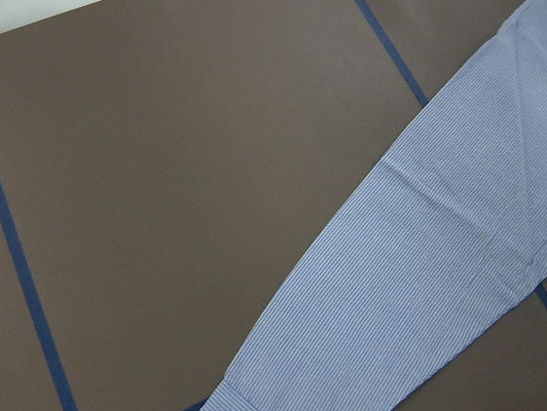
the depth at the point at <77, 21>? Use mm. 456
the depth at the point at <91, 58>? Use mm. 445
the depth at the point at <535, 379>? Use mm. 381
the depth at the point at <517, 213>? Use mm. 425
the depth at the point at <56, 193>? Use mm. 403
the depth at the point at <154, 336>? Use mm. 373
